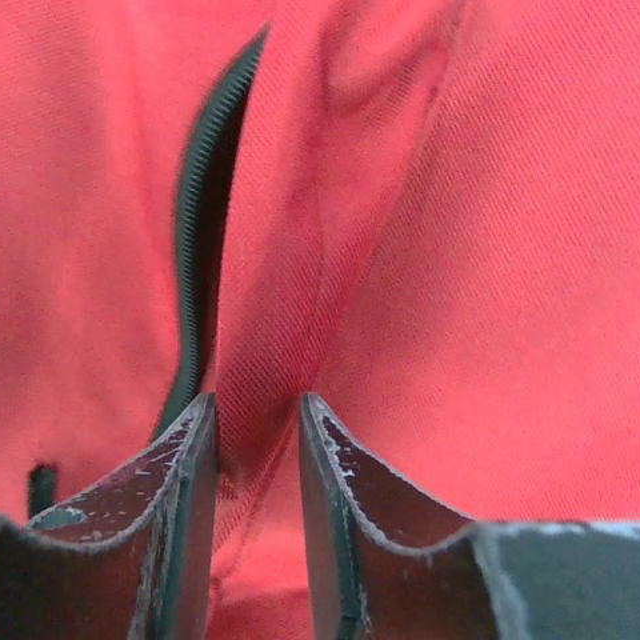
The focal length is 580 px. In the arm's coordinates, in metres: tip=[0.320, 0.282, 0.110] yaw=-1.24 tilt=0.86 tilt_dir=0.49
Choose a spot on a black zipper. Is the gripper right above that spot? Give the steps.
Black zipper: at (214, 143)
Where the gripper would land: (259, 403)
Gap right in the picture: about -0.011 m
Gap up in the picture: about 0.066 m
Picture right, in the arm's axes = (cos(yaw), sin(yaw)) = (cos(-1.24), sin(-1.24)) = (0.325, -0.946)
Picture up, in the arm's axes = (-sin(yaw), cos(yaw)) = (0.946, 0.325)
Move = gap right * picture right + gap up * picture up = -0.011 * (0.325, -0.946) + 0.066 * (0.946, 0.325) = (0.059, 0.032) m
Goal = tip + move = (0.320, 0.282) + (0.059, 0.032) = (0.379, 0.314) m
Distance to move = sqrt(0.059^2 + 0.032^2) = 0.067 m
Lined up (within 0.02 m)? 0.067 >= 0.02, so no
